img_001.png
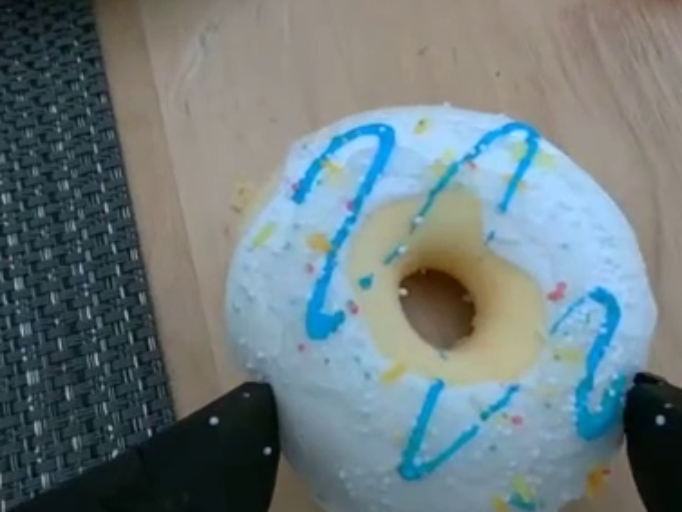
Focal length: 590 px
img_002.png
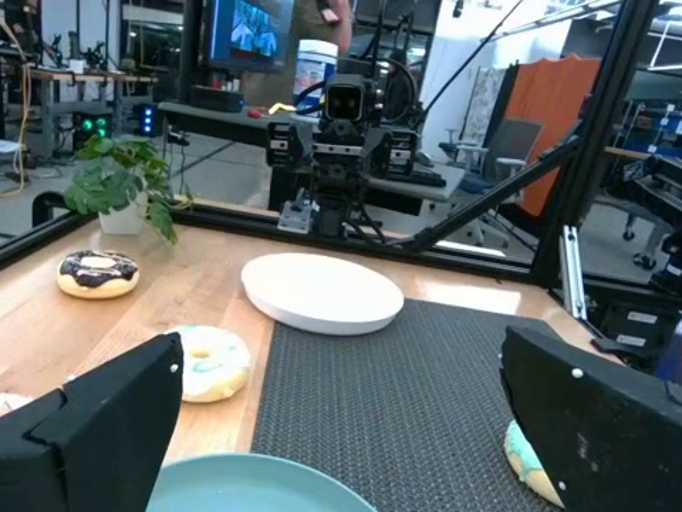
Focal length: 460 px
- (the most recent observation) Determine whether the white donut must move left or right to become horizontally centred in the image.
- right
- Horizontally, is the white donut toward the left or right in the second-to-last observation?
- right
